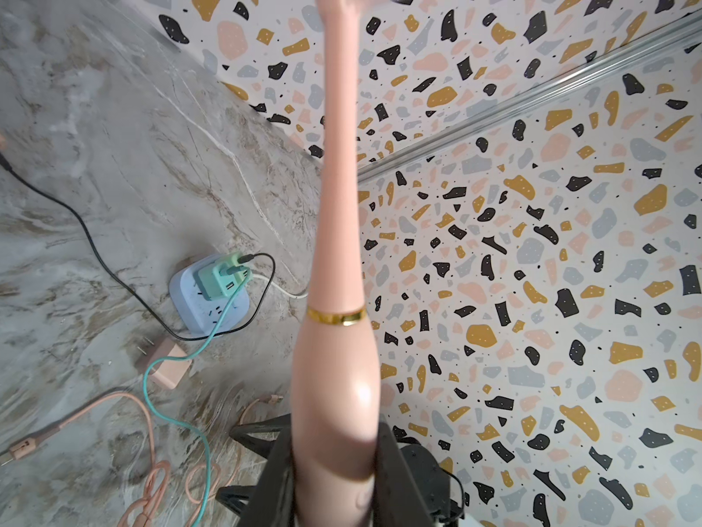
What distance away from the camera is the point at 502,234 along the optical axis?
770mm

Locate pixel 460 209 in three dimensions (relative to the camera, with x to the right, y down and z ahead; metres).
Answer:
(0.285, -0.132, 0.816)

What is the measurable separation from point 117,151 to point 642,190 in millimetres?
953

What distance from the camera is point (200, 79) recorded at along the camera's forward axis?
0.49 meters

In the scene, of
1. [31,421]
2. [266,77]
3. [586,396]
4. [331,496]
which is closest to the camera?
[331,496]

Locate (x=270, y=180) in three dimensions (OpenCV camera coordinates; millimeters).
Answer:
(-170, -161, 608)

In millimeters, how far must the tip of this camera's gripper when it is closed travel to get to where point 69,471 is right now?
321

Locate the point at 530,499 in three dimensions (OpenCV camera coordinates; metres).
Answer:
(0.390, 0.485, 0.665)

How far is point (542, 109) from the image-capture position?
2.504ft

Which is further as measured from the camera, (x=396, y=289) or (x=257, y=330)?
(x=396, y=289)

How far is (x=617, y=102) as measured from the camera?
708mm

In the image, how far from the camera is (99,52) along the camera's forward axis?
354mm

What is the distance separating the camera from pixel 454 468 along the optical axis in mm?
732

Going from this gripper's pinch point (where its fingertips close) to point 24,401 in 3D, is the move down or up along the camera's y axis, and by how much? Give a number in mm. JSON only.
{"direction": "down", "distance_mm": 58}

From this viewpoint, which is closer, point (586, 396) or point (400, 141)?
point (586, 396)

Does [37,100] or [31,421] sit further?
[37,100]

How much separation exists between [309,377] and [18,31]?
47.0 cm

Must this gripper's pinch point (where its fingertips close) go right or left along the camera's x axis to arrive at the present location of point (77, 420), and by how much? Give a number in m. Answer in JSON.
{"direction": "left", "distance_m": 0.257}

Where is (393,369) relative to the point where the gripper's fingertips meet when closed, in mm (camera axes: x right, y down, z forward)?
(121, 225, 733)

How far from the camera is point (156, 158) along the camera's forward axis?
39.1 centimetres

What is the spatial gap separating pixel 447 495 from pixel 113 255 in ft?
1.44

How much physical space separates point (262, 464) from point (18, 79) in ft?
1.74

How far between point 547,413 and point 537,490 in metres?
0.16

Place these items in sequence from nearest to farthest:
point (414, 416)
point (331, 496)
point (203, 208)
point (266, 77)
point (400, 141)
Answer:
point (331, 496) < point (203, 208) < point (266, 77) < point (414, 416) < point (400, 141)

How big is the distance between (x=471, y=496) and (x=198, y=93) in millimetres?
976

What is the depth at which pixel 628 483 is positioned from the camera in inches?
24.06

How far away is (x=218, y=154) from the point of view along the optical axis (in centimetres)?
49.3
